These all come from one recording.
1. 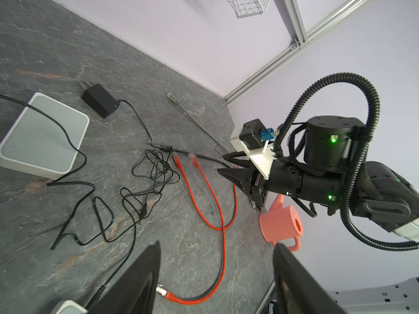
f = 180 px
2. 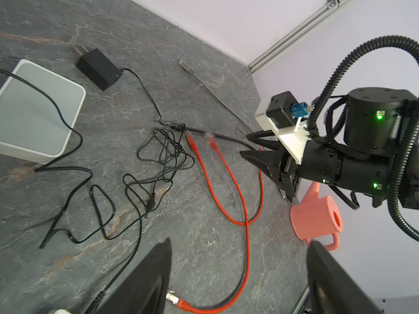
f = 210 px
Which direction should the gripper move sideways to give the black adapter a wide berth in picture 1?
right
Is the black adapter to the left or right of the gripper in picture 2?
left
